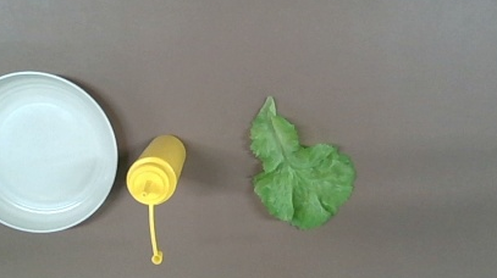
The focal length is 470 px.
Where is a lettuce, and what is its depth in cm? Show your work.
Position in the image: (301, 171)
Edges: (249, 139), (338, 207)
Size in pixels = sqrt((338 - 249)**2 + (207 - 139)**2) = 112 px
Actual size ~ 14.2 cm
Depth = focal length * actual size / size in pixels = 470 * 14.2 / 112 = 59.6 cm
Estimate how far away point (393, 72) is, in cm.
57.2
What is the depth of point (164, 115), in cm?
58.2
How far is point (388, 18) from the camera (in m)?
0.561
